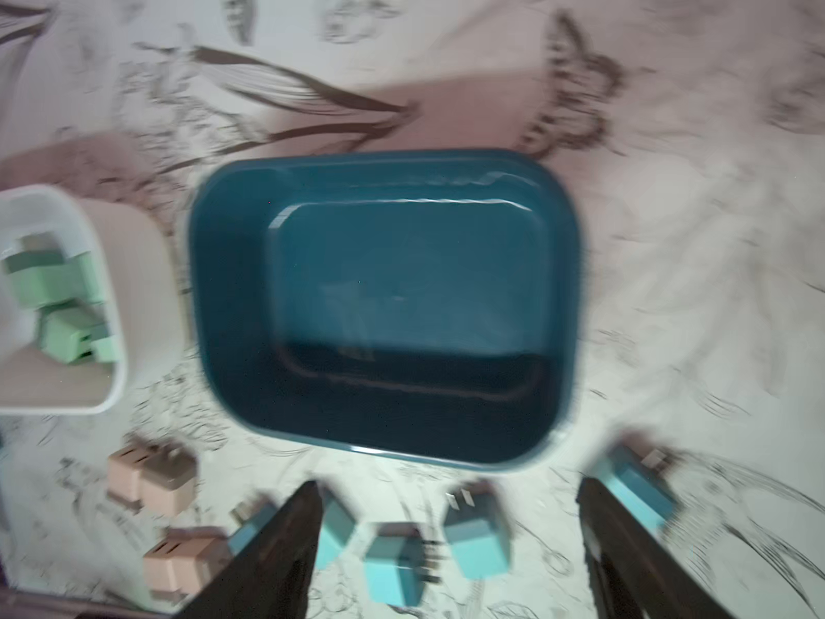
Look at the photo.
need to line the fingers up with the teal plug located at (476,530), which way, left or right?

right

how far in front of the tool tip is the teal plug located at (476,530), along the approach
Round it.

9 cm

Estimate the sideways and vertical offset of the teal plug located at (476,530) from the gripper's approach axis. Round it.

right by 2 cm and down by 16 cm

